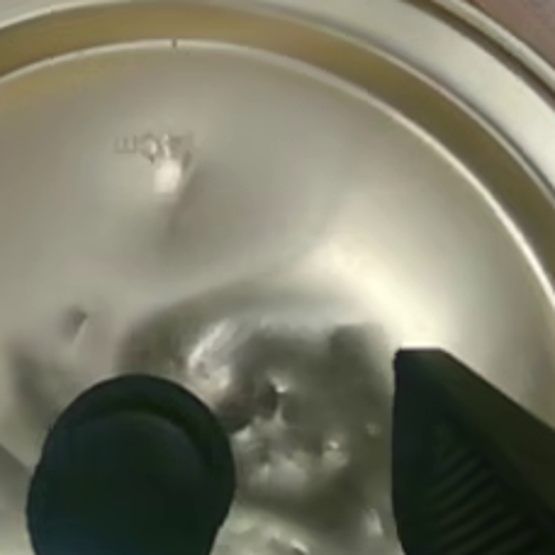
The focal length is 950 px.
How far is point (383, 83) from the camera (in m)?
0.15
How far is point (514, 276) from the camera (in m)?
0.14
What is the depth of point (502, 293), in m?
0.14
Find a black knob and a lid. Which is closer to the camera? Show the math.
Black knob: at (135, 475), depth: about 11.4 cm
Lid: at (232, 164), depth: about 14.9 cm
Comparison: 11.4 < 14.9
Closer to the camera: black knob
